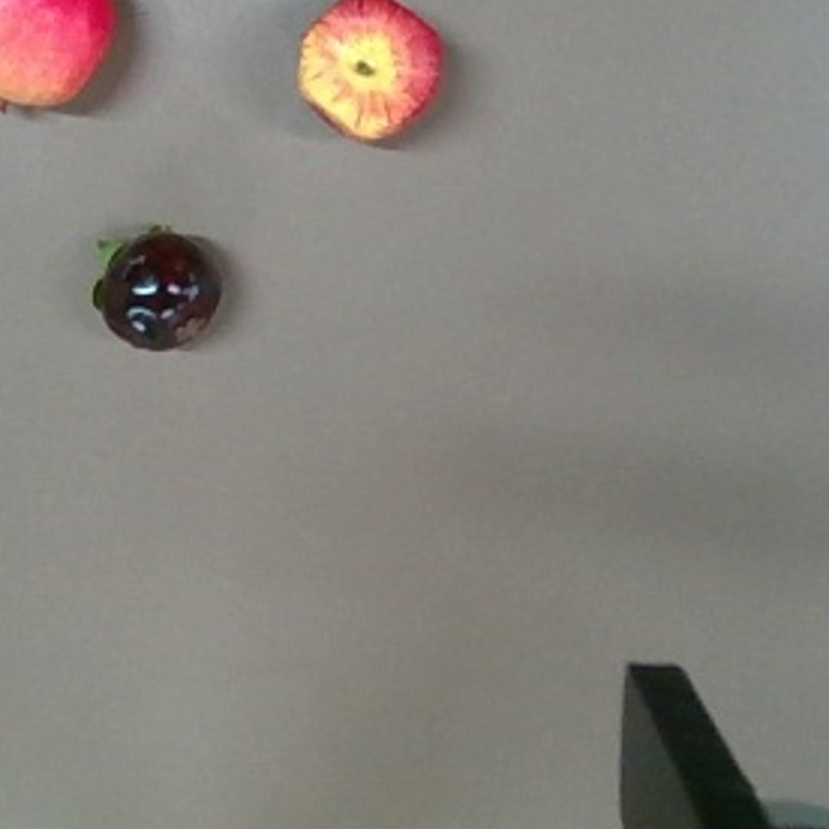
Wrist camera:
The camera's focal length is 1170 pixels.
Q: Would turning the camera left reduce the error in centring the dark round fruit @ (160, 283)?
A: yes
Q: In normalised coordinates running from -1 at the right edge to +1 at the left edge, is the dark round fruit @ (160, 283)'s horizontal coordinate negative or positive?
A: positive
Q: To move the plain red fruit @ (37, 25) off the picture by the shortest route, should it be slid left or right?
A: left
